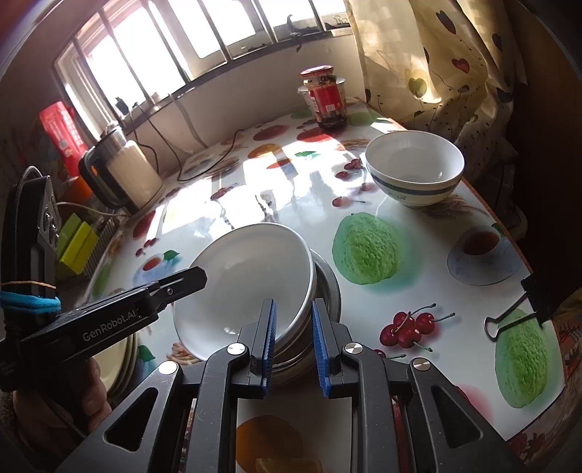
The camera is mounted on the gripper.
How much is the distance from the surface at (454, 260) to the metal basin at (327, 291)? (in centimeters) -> 13.2 cm
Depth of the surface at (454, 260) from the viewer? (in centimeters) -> 17.0 cm
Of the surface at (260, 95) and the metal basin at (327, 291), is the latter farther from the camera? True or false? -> False
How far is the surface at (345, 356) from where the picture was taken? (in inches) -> 2.9 in
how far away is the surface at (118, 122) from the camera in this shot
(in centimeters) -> 50.1 cm
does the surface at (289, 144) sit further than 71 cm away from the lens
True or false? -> False
